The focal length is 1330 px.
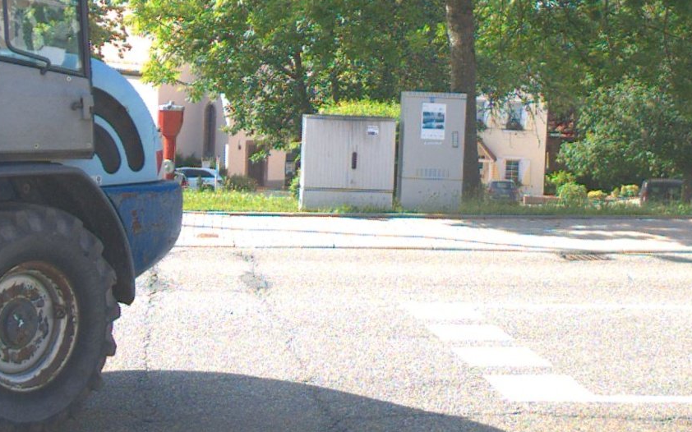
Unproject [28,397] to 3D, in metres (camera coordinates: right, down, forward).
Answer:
(-1.40, 0.76, 5.84)

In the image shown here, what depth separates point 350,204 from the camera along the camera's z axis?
53.0ft

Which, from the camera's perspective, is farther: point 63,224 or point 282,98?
point 282,98

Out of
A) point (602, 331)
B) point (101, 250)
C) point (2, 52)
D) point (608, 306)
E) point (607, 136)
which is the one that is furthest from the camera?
point (607, 136)

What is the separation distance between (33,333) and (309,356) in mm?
2447

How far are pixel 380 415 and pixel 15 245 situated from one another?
2.06 meters

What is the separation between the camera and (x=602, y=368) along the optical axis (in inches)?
316

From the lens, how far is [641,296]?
10832 mm

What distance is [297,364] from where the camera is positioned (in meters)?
7.82

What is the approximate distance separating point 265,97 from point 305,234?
14.4 metres

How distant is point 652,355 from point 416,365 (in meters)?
1.56

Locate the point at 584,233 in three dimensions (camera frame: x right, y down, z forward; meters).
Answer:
(2.62, 0.18, 14.85)

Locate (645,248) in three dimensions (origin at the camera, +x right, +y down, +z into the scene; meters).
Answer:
(3.08, 0.31, 13.98)

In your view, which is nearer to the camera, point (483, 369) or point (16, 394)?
point (16, 394)

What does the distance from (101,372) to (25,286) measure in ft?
1.97

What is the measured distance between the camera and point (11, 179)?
577 cm

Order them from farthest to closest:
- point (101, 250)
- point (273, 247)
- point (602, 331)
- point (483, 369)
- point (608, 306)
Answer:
point (273, 247) → point (608, 306) → point (602, 331) → point (483, 369) → point (101, 250)

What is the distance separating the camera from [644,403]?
280 inches

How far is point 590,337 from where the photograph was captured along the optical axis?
349 inches

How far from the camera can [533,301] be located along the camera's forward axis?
10.4m

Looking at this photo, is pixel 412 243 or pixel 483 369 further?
pixel 412 243

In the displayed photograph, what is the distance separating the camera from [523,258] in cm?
1302

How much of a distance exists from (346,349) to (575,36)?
13.4 metres
